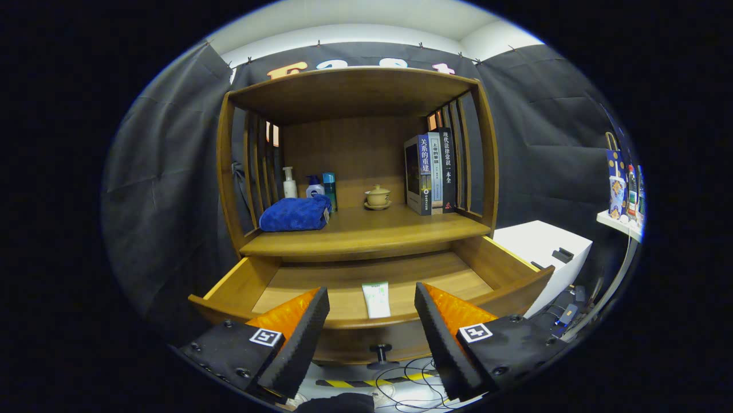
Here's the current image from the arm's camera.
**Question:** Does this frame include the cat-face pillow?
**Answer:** No.

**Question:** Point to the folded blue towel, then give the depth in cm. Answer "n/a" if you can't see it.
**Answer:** 295,214, 43.4 cm

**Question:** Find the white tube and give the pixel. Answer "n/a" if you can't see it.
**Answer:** 377,299

